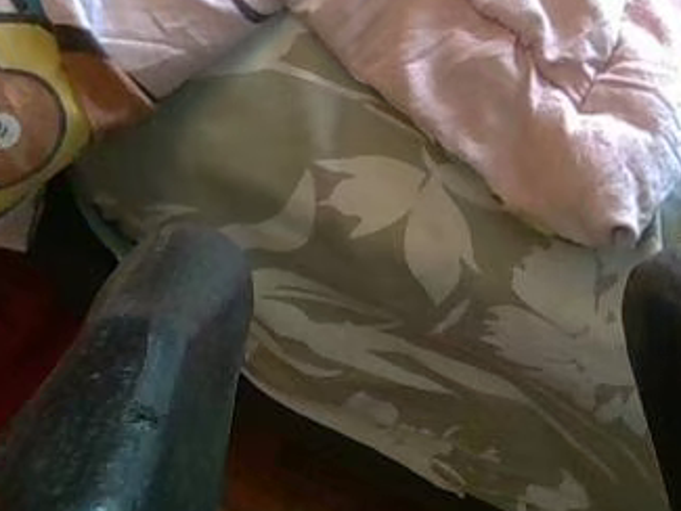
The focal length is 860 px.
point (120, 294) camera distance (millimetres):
81
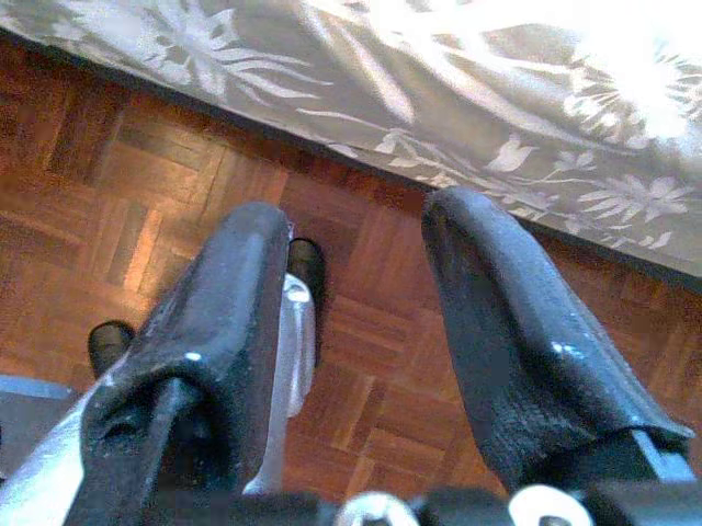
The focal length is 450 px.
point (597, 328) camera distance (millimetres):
61
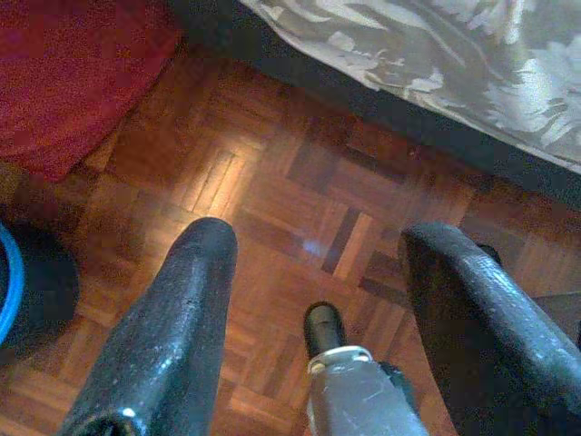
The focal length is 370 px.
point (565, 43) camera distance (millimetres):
311
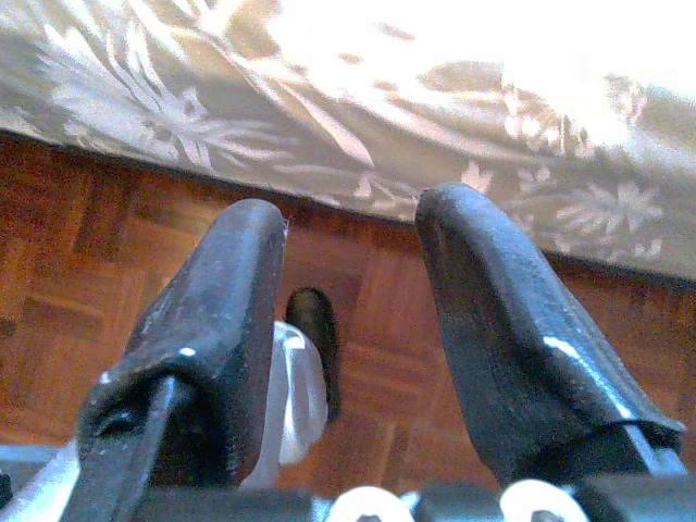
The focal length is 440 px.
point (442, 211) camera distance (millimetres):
85
